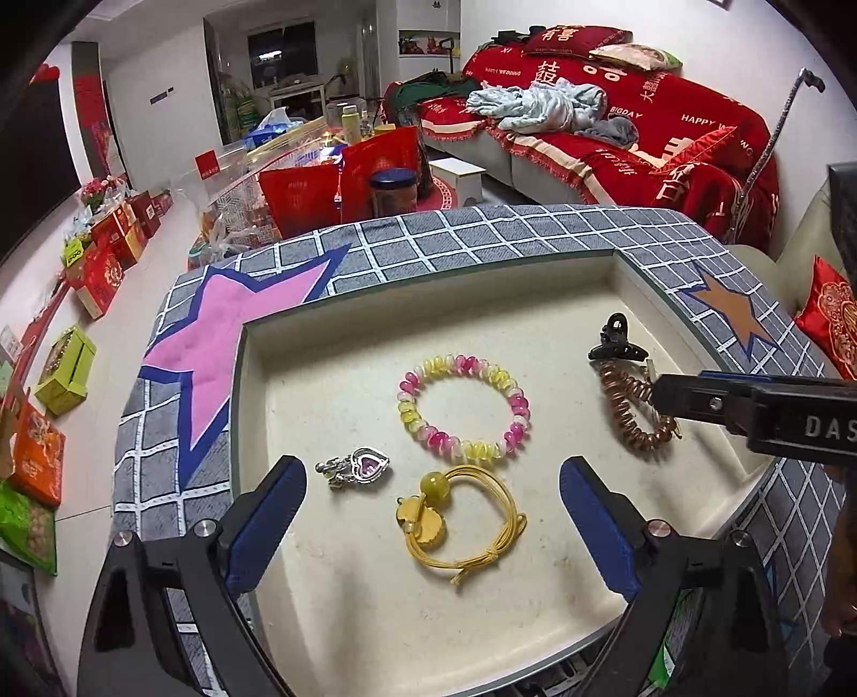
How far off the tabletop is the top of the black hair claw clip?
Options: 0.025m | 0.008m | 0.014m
0.025m
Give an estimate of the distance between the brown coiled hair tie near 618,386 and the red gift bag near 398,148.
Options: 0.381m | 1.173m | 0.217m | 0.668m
0.668m
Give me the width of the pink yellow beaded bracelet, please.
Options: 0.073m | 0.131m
0.073m
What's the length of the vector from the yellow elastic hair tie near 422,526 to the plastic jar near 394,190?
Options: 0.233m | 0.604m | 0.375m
0.604m
